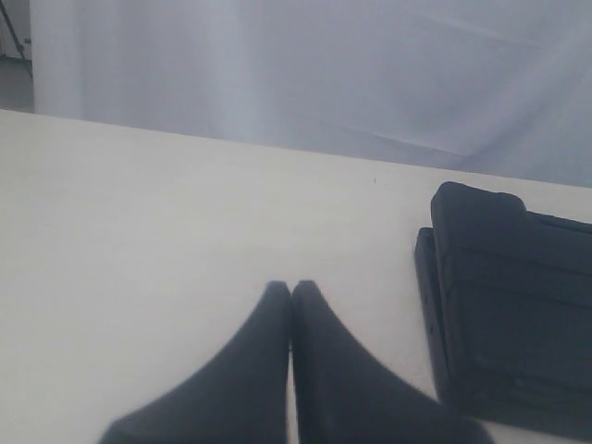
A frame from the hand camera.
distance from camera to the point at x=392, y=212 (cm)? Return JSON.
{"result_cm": 55.3}
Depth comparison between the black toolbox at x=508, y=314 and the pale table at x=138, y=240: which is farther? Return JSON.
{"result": "pale table"}
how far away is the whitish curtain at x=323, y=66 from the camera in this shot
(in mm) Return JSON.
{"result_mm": 1003}
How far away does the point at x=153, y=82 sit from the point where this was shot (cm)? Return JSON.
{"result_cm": 96.9}
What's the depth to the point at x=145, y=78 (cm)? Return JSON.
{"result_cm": 96.6}
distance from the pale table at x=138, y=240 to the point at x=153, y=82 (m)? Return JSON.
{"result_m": 0.622}
